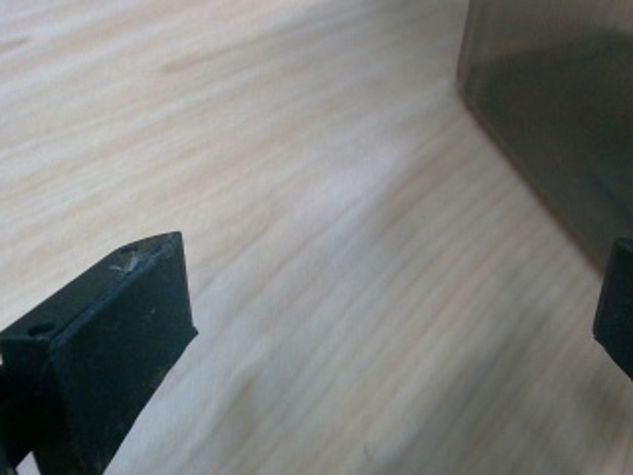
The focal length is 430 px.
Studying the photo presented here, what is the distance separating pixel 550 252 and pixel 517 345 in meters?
0.04

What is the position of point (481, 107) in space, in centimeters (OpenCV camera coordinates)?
(6.8, -5.4, 17.2)

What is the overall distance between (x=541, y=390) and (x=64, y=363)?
115 mm

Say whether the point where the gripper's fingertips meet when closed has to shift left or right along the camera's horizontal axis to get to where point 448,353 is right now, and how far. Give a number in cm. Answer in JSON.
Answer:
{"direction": "right", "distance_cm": 1.9}

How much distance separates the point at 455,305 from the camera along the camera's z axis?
129mm

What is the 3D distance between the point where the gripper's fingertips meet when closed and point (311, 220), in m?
0.04

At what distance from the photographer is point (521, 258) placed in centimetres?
13.8

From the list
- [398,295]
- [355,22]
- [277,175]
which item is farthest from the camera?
[355,22]

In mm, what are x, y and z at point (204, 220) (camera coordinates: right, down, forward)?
(-37, -6, 147)

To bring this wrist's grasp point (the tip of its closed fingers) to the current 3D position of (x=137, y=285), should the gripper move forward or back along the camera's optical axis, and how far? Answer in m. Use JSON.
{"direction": "back", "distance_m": 0.040}

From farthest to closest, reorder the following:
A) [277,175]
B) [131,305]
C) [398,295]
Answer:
[277,175], [398,295], [131,305]

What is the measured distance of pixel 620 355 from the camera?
0.251 feet

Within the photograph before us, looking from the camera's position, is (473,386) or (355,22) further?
(355,22)

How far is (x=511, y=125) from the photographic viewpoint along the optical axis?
0.16 meters

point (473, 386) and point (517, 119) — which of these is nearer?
point (473, 386)

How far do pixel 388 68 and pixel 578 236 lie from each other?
0.352 feet

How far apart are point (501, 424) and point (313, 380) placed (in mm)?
52

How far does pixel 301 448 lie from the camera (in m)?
0.11

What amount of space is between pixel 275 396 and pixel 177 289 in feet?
0.16

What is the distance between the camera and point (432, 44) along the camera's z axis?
20.1 cm

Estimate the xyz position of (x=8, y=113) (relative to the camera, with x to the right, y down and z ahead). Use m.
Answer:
(-0.117, -0.047, 0.174)

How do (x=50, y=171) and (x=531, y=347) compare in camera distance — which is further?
(x=50, y=171)

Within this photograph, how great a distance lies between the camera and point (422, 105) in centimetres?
17.8

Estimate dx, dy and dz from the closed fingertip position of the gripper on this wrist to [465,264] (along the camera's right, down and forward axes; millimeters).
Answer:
(30, 1, 25)

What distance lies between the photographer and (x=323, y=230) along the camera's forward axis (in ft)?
0.47

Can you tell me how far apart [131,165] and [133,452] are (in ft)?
0.32

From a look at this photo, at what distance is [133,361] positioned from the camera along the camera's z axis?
0.07 metres
